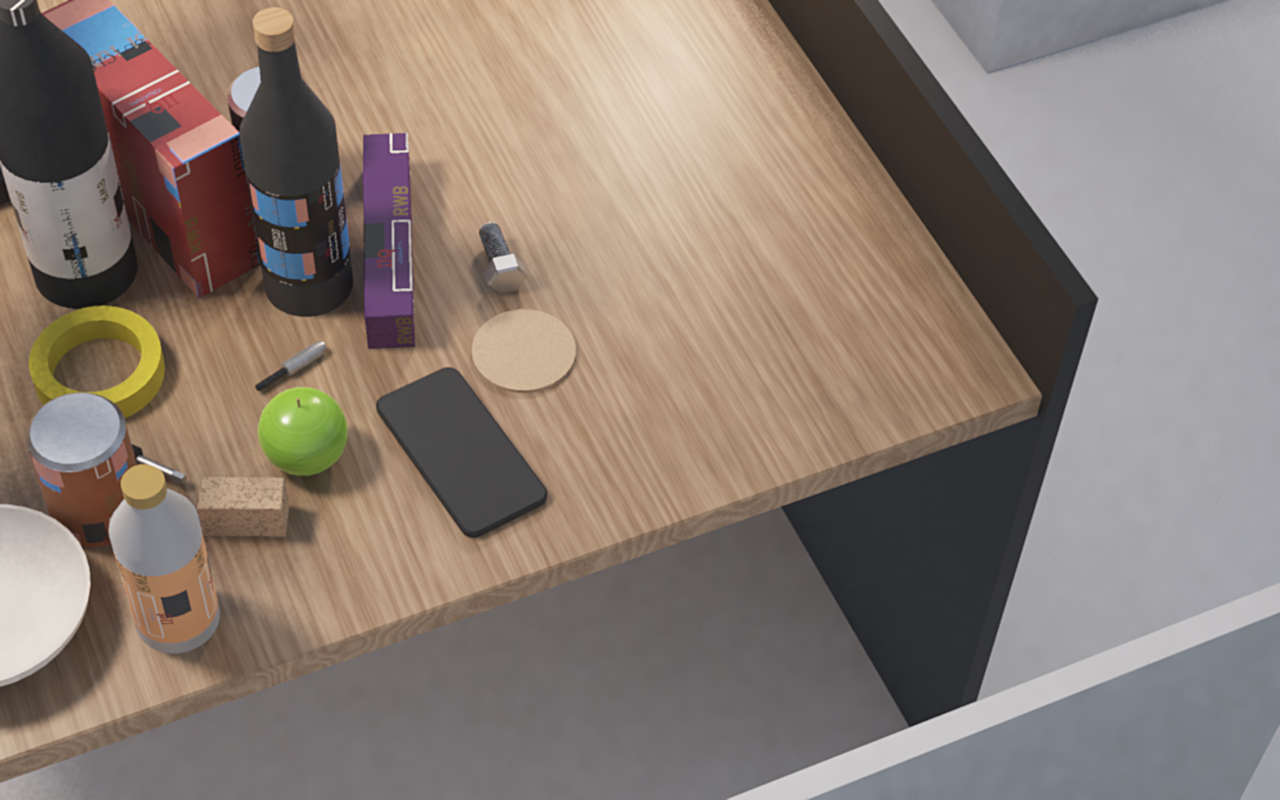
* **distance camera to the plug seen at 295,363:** 181 centimetres.
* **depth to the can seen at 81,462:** 162 centimetres.
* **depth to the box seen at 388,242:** 185 centimetres.
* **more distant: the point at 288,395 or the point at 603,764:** The point at 603,764.
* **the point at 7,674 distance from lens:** 162 centimetres.
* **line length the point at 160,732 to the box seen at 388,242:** 76 centimetres.
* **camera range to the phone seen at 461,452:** 176 centimetres.
